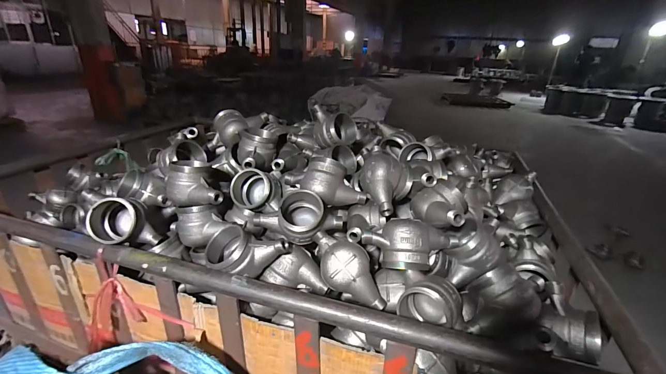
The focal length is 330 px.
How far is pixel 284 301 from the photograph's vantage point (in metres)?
0.468

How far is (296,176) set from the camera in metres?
0.626

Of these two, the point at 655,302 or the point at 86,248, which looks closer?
the point at 86,248

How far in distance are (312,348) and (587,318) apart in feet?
1.324

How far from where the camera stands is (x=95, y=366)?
17.76 inches

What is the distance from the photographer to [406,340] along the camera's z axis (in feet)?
1.397

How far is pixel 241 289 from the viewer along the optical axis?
1.611 ft

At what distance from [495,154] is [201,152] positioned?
87.1 centimetres

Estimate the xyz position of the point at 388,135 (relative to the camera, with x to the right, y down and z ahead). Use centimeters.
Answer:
(14.4, -13.6, 85.1)

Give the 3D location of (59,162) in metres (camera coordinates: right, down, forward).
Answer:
(-0.833, -0.075, 0.991)

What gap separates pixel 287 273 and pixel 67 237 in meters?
0.407

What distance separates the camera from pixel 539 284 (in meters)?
0.519

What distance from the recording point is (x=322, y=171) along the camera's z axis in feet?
1.992

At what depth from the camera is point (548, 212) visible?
2.469 ft

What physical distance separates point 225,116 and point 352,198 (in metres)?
0.385

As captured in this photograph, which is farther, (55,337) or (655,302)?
(655,302)

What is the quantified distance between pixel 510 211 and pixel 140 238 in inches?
30.80

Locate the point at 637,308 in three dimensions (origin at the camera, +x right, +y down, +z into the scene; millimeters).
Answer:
(1745, 697, 1862)

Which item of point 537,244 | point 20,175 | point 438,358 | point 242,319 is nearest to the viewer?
point 438,358

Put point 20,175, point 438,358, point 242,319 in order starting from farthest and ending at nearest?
point 20,175 > point 242,319 > point 438,358

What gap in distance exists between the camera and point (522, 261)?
25.29 inches

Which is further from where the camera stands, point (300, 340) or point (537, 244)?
point (537, 244)

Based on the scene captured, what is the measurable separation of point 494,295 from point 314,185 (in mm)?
340
